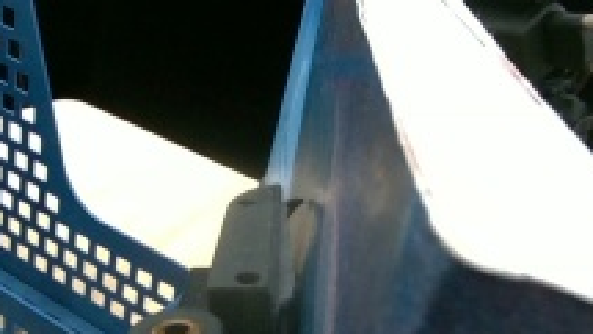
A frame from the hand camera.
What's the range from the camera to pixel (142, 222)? About 54.7 centimeters
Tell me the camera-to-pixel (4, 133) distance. About 39.4 centimeters
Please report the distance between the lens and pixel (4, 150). About 40.8 centimeters
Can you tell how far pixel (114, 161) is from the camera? About 63.4 centimeters
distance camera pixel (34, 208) About 40.1 centimeters
